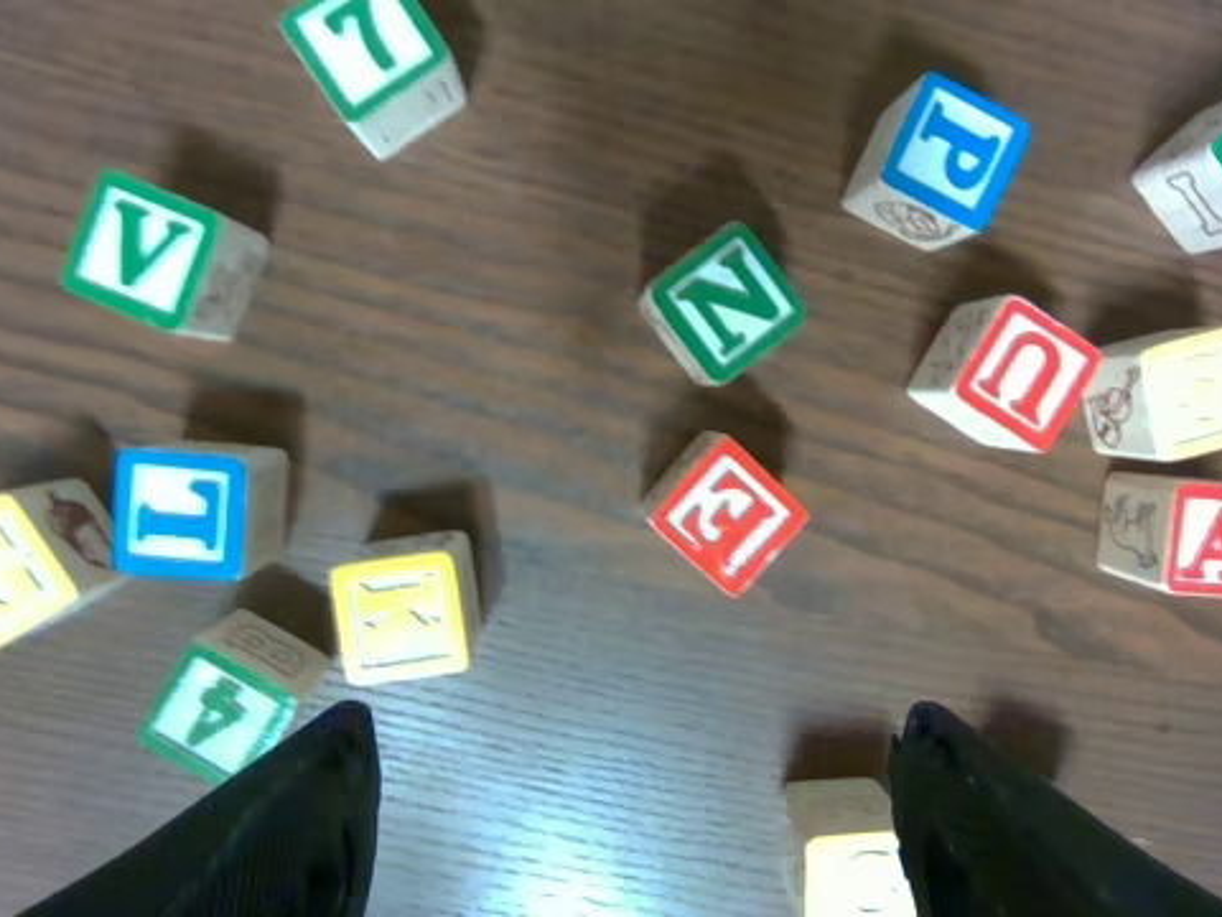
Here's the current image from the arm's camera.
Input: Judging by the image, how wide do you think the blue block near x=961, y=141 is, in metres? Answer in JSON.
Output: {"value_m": 0.030}
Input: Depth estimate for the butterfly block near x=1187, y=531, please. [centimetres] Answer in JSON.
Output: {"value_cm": 21.3}
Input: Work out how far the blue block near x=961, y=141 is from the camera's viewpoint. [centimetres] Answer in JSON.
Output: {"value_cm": 20.0}
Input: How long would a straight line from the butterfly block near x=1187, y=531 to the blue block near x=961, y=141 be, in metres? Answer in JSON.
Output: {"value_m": 0.116}
